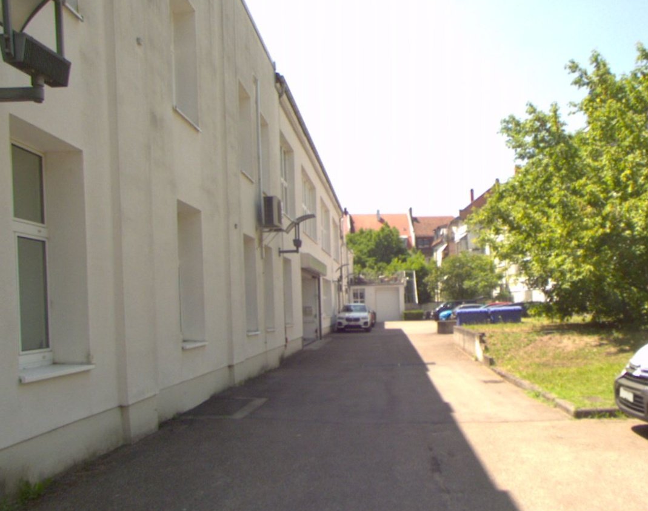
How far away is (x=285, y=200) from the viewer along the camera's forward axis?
2098 cm

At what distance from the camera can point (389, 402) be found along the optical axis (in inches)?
379

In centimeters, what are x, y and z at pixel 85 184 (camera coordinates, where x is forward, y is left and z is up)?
(632, 250, 72)

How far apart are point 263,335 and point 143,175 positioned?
7.31m

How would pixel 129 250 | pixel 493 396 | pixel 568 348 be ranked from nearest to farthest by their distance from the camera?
1. pixel 129 250
2. pixel 493 396
3. pixel 568 348

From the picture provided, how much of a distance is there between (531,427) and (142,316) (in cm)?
536

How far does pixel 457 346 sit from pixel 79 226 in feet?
51.3

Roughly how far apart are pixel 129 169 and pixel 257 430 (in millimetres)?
3822

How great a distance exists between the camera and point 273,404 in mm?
9790

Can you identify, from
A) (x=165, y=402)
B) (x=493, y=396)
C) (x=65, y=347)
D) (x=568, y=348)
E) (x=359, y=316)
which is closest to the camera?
(x=65, y=347)

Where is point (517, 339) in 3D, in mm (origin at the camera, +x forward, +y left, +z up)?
(14493, -5361, -2306)

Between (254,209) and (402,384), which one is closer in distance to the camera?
(402,384)

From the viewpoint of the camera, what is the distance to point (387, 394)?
10610 millimetres

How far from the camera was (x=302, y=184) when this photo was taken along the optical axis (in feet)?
80.0

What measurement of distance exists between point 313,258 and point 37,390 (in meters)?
17.1

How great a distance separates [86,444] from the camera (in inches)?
232

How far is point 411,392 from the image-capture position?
36.0 feet

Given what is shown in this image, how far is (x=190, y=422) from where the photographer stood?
8.35m

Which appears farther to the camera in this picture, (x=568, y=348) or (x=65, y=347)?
(x=568, y=348)

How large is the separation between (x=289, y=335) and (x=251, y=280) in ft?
17.0

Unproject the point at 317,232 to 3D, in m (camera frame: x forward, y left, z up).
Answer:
(27.46, 0.16, 1.04)

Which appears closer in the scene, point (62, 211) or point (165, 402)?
point (62, 211)

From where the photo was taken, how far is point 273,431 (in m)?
7.65
